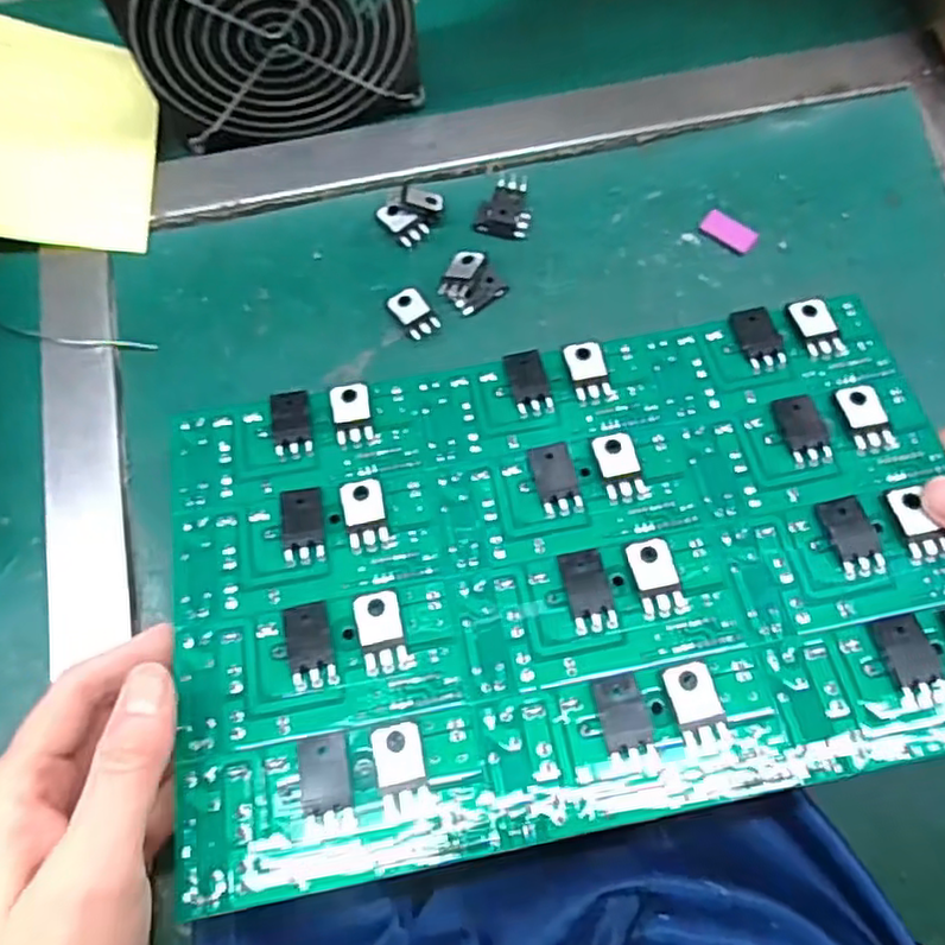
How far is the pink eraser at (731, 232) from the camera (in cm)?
35.5
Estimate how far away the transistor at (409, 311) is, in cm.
34.1
